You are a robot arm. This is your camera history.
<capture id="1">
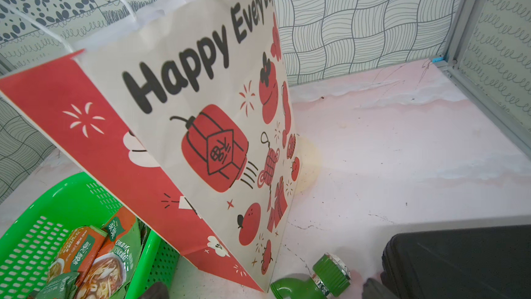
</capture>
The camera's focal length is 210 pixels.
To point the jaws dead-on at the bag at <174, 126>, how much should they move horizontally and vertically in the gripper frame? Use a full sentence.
Aligning the claw with the bag at <174, 126> in the gripper's own frame takes 4.8 cm to the left and 5.9 cm up.
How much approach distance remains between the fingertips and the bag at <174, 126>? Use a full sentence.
Along the gripper's pointing direction, the bag at <174, 126> lies ahead of the fingertips by 4.7 cm.
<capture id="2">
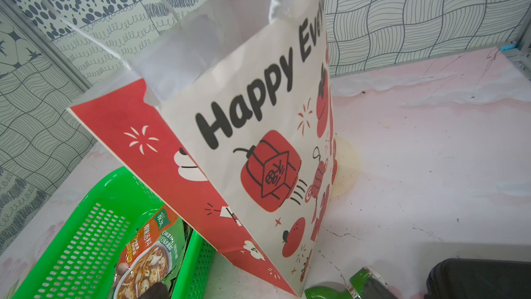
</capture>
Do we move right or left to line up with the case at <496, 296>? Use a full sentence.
To line up with the case at <496, 296>, the gripper must shift right.
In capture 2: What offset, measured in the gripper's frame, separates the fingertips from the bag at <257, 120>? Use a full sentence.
Along the gripper's own axes, the bag at <257, 120> is offset from the fingertips by 0.4 cm to the left, 6.1 cm up and 5.2 cm forward.
